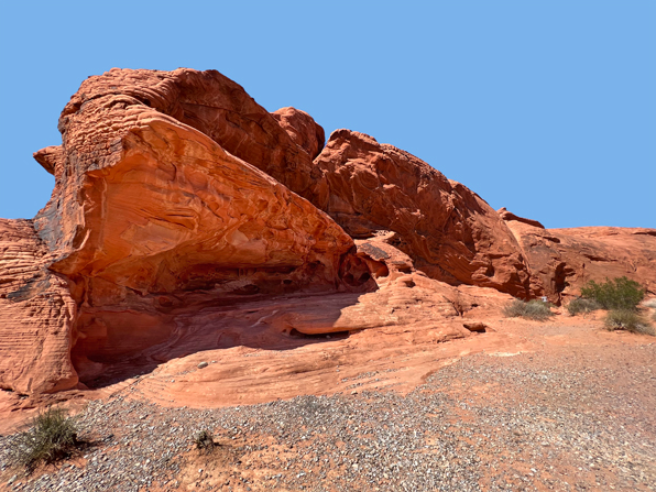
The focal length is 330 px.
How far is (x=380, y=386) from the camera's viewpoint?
631cm

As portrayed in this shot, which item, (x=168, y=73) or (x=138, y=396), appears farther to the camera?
(x=168, y=73)

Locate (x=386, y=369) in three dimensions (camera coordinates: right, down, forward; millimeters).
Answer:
(1287, 2694, 7283)

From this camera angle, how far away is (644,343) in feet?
28.4

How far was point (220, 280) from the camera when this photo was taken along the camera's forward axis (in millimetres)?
10413

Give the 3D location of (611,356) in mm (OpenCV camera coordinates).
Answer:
(6572, 2551, 7741)

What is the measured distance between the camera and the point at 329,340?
28.4 feet

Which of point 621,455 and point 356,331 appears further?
point 356,331

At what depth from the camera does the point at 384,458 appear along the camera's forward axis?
13.3 feet

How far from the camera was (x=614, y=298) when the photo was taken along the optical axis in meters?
13.6

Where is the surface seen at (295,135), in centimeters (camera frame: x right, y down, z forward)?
(-166, -564, 1702)

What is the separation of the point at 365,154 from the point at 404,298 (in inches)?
400

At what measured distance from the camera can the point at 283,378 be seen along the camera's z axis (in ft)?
21.3

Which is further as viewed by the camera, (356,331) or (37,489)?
(356,331)

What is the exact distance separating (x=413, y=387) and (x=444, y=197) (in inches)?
601

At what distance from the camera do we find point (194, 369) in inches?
259

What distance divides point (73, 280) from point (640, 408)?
10811 mm

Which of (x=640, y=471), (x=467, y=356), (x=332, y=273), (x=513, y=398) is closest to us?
(x=640, y=471)

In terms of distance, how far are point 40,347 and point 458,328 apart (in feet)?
31.9

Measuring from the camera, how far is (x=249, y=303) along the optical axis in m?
10.0

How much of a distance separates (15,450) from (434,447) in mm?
5472

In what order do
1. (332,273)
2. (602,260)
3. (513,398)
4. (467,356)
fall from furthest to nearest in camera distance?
1. (602,260)
2. (332,273)
3. (467,356)
4. (513,398)

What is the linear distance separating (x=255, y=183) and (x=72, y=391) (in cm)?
573
